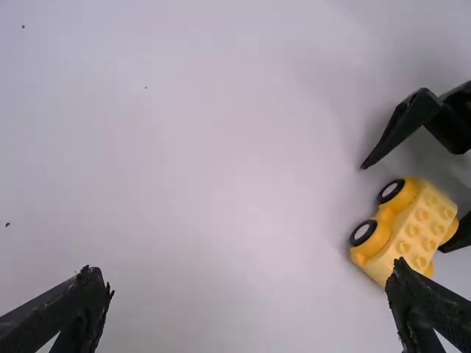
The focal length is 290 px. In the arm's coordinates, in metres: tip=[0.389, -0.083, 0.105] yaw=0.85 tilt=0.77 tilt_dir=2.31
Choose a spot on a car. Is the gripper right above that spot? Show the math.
Car: pixel (408, 231)
Going straight down, the gripper lands at: (224, 276)
Error right in the image ≈ 0.138 m
Error up in the image ≈ 0.032 m
Image right, in the arm's axes = (cos(yaw), sin(yaw)) = (cos(0.85), sin(0.85)) = (0.660, 0.751)
Image up, in the arm's axes = (-sin(yaw), cos(yaw)) = (-0.751, 0.660)
Move = error right × image right + error up × image up = 0.138 × (0.660, 0.751) + 0.032 × (-0.751, 0.660) = (0.067, 0.125) m
Goal = tip + move = (0.389, -0.083) + (0.067, 0.125) = (0.456, 0.042) m
Length of the move = √(0.067² + 0.125²) = 0.142 m
Lined up (within 0.02 m)? 0.142 ≥ 0.02, so no
